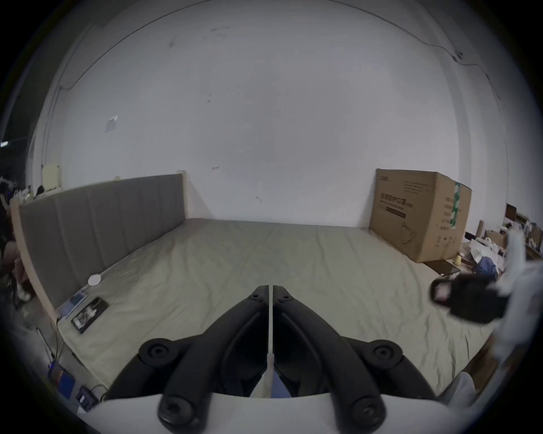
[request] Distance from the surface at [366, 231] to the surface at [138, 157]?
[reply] Around 82.3 inches
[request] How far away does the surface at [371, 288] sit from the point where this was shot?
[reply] Around 18.7 inches
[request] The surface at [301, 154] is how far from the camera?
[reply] Around 42.2 inches
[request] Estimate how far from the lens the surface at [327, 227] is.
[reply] Around 44.6 inches
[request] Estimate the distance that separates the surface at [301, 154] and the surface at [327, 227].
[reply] Around 22.1 inches
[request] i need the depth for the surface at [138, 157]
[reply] Around 42.8 inches
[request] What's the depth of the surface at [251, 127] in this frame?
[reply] Around 40.5 inches
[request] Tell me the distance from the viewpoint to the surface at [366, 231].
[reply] Around 43.6 inches
